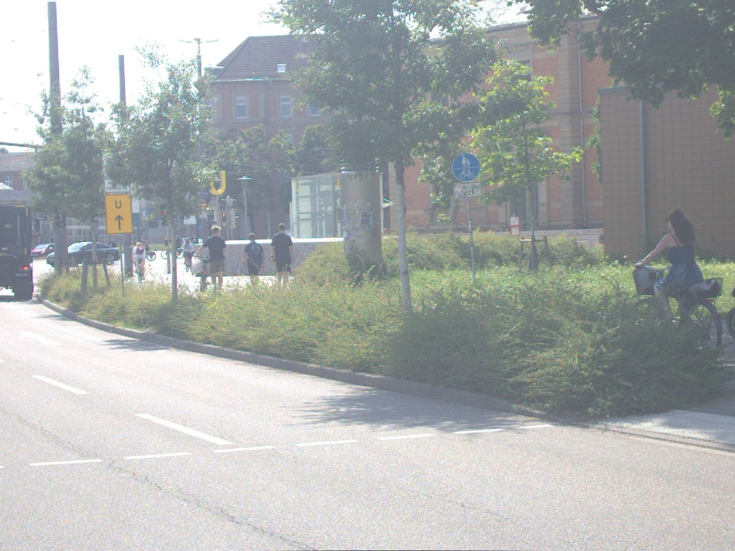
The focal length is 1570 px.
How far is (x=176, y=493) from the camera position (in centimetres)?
1033

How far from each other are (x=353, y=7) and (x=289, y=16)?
2.44ft

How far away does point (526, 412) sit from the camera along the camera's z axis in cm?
1414

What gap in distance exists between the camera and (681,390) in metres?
14.1

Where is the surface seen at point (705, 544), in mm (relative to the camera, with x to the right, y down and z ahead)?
(1759, 1392, 8179)

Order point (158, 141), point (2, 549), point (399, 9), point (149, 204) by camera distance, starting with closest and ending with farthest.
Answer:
point (2, 549), point (399, 9), point (158, 141), point (149, 204)

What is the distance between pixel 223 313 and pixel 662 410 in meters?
12.5

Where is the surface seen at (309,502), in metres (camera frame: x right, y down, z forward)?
(-0.36, 1.40, 9.78)

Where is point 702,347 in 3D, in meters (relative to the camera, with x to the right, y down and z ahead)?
(3.12, 0.66, 14.65)

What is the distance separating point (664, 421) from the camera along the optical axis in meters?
13.4

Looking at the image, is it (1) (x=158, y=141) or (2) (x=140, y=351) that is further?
(1) (x=158, y=141)

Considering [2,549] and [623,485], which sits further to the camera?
[623,485]

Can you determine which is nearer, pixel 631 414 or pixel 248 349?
pixel 631 414

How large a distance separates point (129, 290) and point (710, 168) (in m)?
14.7

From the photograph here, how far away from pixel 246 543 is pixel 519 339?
675 centimetres

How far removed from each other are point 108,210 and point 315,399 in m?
25.7

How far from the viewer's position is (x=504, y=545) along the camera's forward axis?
8.25 metres

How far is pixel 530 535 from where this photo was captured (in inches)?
333

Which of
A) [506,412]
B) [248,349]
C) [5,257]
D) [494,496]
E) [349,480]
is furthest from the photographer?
[5,257]

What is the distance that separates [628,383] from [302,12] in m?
6.44

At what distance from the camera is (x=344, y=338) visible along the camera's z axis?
1919 centimetres

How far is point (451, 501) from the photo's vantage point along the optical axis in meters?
9.74

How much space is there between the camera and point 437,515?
913 centimetres
